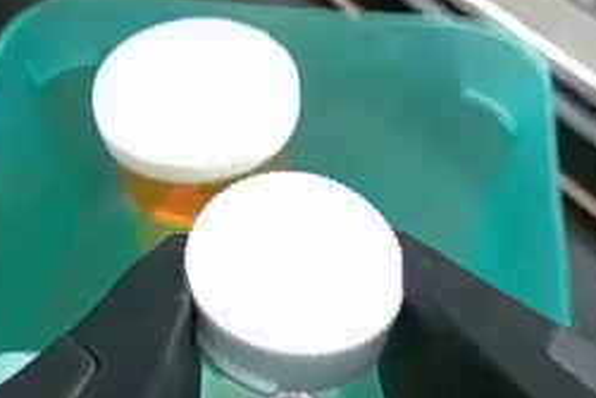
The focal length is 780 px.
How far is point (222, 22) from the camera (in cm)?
18.4
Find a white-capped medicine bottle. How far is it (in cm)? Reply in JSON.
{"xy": [289, 277], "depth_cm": 8.9}
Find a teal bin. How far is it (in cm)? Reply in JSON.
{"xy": [497, 108], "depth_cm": 18.0}
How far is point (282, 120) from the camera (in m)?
0.165
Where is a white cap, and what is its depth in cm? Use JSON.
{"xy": [194, 108], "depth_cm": 17.0}
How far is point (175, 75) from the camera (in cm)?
17.6
